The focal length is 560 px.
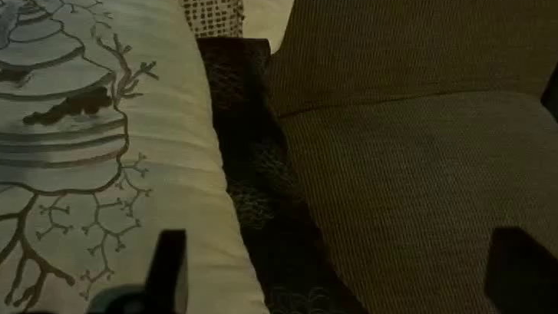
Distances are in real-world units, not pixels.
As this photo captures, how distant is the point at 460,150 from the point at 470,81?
0.400 feet

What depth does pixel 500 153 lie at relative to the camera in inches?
34.49

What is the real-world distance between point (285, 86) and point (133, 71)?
1.449 ft

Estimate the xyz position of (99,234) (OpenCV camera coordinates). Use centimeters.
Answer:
(-10.7, 4.6, 32.8)

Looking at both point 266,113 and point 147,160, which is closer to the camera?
point 147,160

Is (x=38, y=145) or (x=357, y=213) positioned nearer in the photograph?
(x=38, y=145)

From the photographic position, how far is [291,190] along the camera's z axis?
0.524 metres

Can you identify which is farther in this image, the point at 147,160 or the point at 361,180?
the point at 361,180

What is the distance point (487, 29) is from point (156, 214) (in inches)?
26.91

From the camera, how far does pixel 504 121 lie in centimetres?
91.8

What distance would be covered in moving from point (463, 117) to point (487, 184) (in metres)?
0.123

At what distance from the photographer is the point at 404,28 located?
826 millimetres

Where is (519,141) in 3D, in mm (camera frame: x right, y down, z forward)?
(365, -22, 897)

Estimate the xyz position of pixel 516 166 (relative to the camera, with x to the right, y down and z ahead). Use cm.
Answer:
(35.0, 1.5, 86.7)

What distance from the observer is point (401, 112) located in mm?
893

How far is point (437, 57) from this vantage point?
871 mm

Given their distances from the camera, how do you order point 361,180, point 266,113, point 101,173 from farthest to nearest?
point 361,180 → point 266,113 → point 101,173

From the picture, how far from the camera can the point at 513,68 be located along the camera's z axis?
923mm

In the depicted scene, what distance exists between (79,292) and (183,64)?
19.5 centimetres

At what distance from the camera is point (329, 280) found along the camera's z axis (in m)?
0.457

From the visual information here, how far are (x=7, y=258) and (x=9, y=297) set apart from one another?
23mm

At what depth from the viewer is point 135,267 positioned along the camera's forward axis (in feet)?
1.053

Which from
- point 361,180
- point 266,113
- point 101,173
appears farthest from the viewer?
point 361,180
